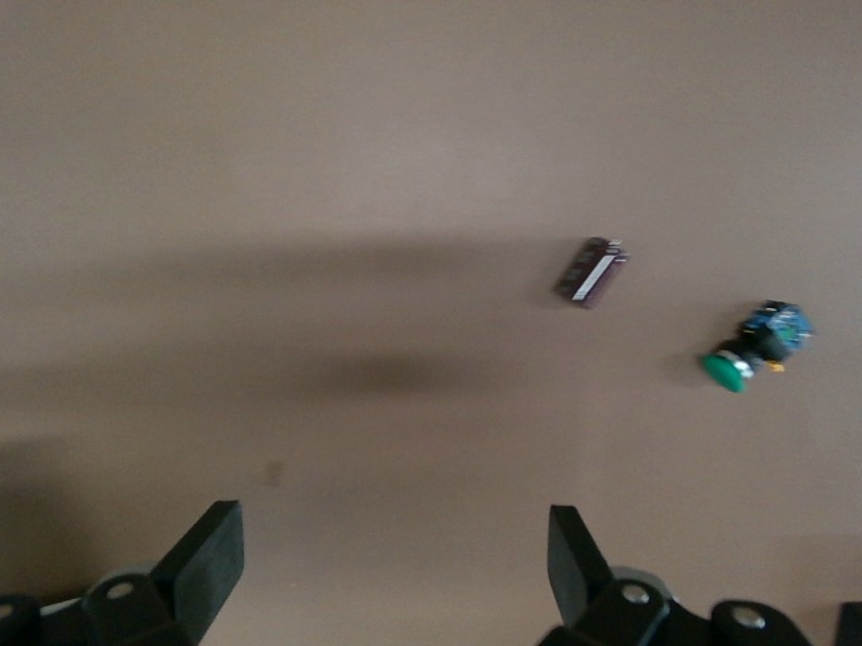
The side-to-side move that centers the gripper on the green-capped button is 27 centimetres right.
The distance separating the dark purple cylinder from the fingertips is 29 centimetres.
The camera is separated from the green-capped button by 42 centimetres.
